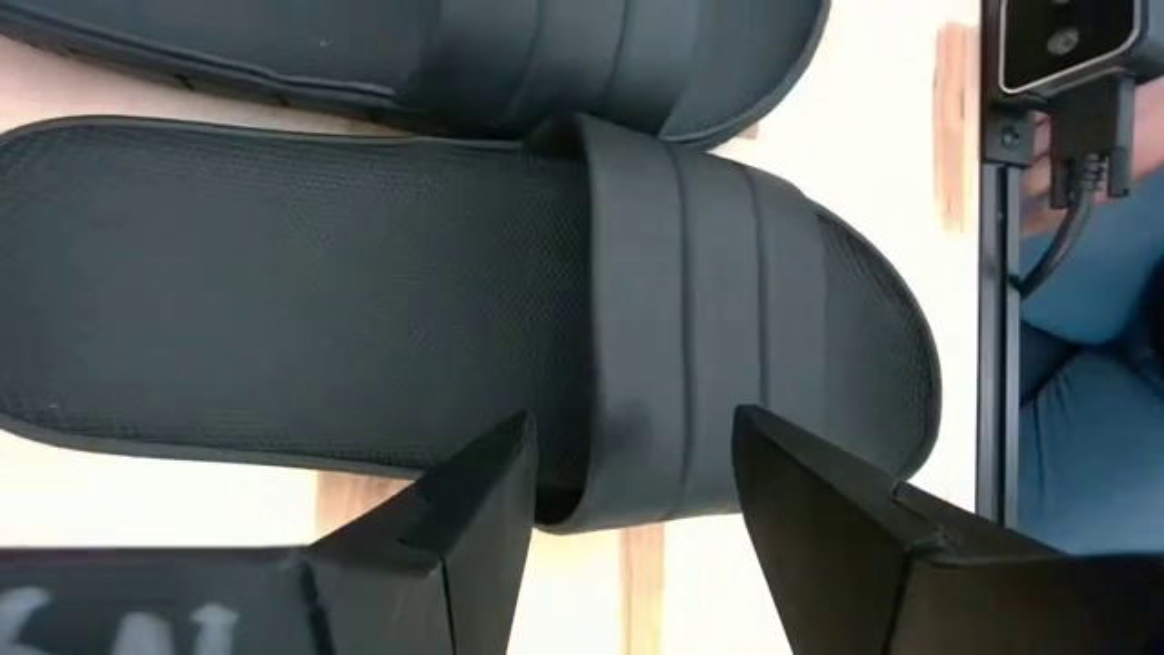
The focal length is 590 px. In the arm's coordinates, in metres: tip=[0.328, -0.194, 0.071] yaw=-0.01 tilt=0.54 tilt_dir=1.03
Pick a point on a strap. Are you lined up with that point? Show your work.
Strap: pixel (531, 60)
Going straight down, the gripper lands at: (600, 429)
Error right in the picture: about -0.017 m
Error up in the picture: about 0.087 m
Picture right, in the arm's axes = (cos(yaw), sin(yaw)) = (cos(-0.01), sin(-0.01)) = (1.000, -0.010)
Picture up, in the arm's axes = (-sin(yaw), cos(yaw)) = (0.010, 1.000)
Move = error right * picture right + error up * picture up = -0.017 * (1.000, -0.010) + 0.087 * (0.010, 1.000) = (-0.016, 0.087) m
New position = tip + move = (0.328, -0.194) + (-0.016, 0.087) = (0.312, -0.107) m
Length of the move = sqrt((-0.016)^2 + 0.087^2) = 0.088 m
Lined up (within 0.02 m)? 0.088 >= 0.02, so no
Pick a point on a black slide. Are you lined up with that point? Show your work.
Black slide: pixel (297, 299)
Going straight down, the gripper lands at: (600, 429)
Error right in the picture: about -0.069 m
Error up in the picture: about 0.031 m
Picture right, in the arm's axes = (cos(yaw), sin(yaw)) = (cos(-0.01), sin(-0.01)) = (1.000, -0.010)
Picture up, in the arm's axes = (-sin(yaw), cos(yaw)) = (0.010, 1.000)
Move = error right * picture right + error up * picture up = -0.069 * (1.000, -0.010) + 0.031 * (0.010, 1.000) = (-0.069, 0.032) m
New position = tip + move = (0.328, -0.194) + (-0.069, 0.032) = (0.259, -0.162) m
Length of the move = sqrt((-0.069)^2 + 0.032^2) = 0.076 m
Lined up (within 0.02 m)? 0.076 >= 0.02, so no
